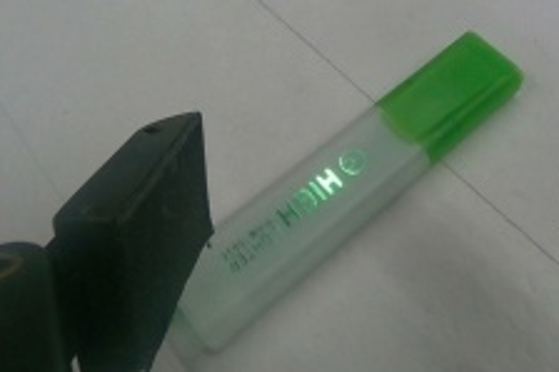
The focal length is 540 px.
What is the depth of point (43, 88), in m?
0.19
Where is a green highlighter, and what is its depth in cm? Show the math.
Location: (335, 198)
Edge pixels: (304, 159), (361, 225)
Apparent size = √((361 - 304)² + (225 - 159)²) = 87 px
Physical size ≈ 2.3 cm
Distance = focal length × physical size / apparent size = 540 × 2.3 / 87 = 14.3 cm
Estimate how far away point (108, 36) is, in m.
0.19
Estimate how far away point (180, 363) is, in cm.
14.0
